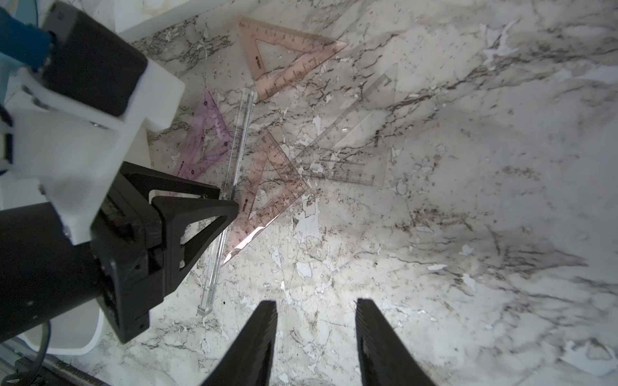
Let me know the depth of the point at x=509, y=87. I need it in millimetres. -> 139 mm
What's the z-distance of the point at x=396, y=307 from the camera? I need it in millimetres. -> 162 mm
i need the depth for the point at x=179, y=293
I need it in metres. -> 0.235 m
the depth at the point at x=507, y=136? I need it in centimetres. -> 13.9 cm
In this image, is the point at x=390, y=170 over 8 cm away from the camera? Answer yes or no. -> yes
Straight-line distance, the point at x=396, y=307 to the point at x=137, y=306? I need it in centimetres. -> 16.3 cm
